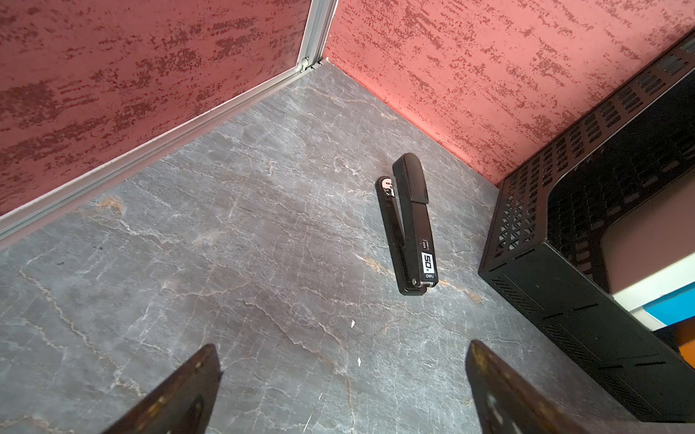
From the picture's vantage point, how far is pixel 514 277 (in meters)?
0.30

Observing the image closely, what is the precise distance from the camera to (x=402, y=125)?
44.9cm

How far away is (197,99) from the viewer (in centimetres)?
32.0

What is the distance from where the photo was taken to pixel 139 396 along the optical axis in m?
0.15

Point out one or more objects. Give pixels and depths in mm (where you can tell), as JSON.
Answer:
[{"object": "black stapler", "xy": [413, 224], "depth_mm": 266}, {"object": "black mesh file rack", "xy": [565, 262]}]

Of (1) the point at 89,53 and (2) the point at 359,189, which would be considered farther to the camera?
(2) the point at 359,189

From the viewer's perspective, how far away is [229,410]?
0.548 feet

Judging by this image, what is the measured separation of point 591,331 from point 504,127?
0.31 metres

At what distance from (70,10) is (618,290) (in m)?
0.53

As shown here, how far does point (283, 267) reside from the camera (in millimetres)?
231

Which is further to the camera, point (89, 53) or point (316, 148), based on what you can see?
point (316, 148)

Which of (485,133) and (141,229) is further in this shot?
(485,133)

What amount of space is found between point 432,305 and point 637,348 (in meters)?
0.22

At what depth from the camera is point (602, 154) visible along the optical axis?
0.39 m

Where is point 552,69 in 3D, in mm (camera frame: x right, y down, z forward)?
(305, -206, 374)

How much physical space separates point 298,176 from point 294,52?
12.12 inches

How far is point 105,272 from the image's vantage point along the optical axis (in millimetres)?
175

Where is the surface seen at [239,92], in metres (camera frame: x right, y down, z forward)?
(-0.172, -0.187, 0.391)
